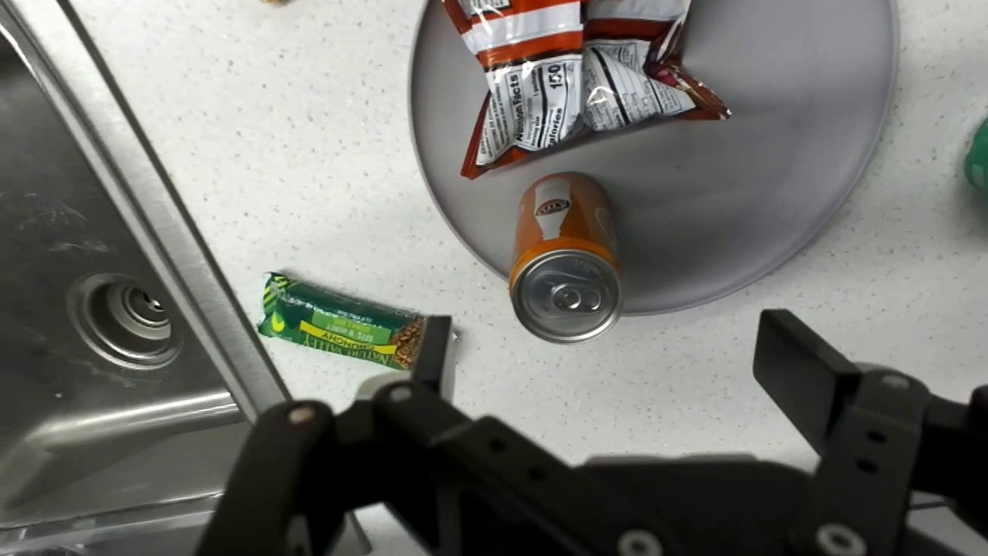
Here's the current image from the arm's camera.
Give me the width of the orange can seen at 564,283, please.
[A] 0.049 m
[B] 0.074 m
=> [A]
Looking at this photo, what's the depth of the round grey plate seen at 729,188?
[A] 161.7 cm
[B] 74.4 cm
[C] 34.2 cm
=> [C]
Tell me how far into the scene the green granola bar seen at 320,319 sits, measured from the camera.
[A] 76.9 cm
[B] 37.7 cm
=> [B]
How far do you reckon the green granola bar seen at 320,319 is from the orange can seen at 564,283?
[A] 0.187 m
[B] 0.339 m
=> [A]
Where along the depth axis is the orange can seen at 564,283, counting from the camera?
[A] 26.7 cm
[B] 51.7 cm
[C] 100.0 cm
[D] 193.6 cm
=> [A]
